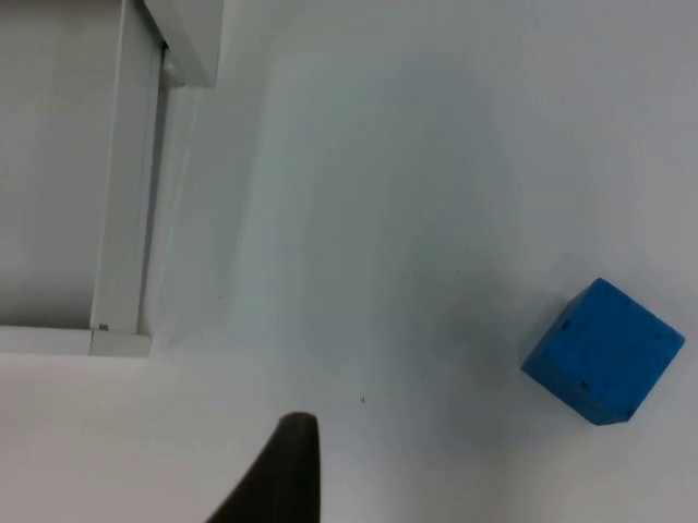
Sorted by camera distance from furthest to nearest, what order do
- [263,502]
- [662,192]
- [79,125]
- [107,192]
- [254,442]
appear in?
[79,125] → [662,192] → [254,442] → [107,192] → [263,502]

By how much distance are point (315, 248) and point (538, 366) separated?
0.456 feet

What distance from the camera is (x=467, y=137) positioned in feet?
1.303

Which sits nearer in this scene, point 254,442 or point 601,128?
point 254,442

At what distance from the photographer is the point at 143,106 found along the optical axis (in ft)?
1.234

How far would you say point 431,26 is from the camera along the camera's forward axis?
0.419m

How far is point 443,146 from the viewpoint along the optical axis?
0.396 m

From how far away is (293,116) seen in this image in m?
0.407

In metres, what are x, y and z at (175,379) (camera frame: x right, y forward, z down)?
(-0.095, 0.368, 0.055)

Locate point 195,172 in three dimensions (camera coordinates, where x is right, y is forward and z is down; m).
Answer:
(-0.091, 0.401, -0.065)

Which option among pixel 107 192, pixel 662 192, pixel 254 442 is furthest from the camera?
pixel 662 192

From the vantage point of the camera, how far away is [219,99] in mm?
413

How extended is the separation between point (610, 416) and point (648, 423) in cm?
5.1

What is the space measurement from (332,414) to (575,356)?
0.424ft

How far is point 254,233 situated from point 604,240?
0.199 meters

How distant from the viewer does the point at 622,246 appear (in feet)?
1.227

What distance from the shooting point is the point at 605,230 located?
0.377m

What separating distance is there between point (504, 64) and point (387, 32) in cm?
7.5

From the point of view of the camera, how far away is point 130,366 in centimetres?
37.1

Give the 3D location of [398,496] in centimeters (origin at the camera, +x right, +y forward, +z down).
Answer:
(2.6, 34.5, 11.2)

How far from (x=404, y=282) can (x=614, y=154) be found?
145 mm

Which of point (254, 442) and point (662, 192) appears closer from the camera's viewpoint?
point (254, 442)
